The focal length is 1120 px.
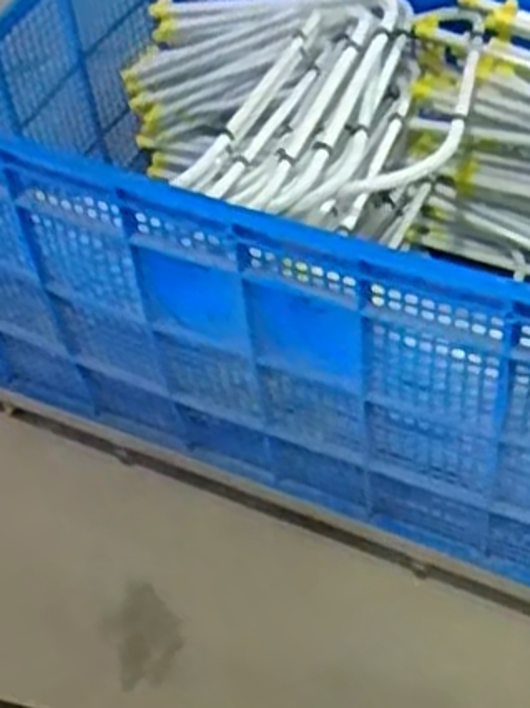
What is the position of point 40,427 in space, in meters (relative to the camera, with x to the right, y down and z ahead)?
(-0.359, 0.120, 1.804)

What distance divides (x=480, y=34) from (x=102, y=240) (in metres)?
0.655

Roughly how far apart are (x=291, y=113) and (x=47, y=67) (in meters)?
0.437

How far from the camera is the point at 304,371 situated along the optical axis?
1365 millimetres

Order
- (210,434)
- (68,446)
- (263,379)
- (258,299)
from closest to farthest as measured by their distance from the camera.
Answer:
(258,299)
(263,379)
(210,434)
(68,446)

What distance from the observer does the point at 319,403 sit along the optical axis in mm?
1400

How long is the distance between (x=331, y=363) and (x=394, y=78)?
0.468 metres

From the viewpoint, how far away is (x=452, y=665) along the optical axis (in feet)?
4.971

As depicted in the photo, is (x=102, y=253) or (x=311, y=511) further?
(x=311, y=511)

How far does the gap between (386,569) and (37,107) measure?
0.863m

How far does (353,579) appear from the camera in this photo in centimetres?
158.5

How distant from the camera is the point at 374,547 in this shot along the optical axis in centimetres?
159.5

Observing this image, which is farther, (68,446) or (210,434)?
(68,446)

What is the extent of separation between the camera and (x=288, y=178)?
1377mm

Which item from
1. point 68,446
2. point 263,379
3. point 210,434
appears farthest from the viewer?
point 68,446

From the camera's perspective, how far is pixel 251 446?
157.5 cm

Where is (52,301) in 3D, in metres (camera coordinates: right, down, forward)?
(-0.287, -0.069, 1.536)

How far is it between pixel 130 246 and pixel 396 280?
0.343 m

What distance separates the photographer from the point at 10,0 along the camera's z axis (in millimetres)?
1562

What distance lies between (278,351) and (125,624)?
0.526 m

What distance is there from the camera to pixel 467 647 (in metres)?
1.519

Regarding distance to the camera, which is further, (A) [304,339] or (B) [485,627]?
(B) [485,627]

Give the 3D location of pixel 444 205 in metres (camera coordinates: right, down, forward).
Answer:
(0.281, -0.231, 1.765)
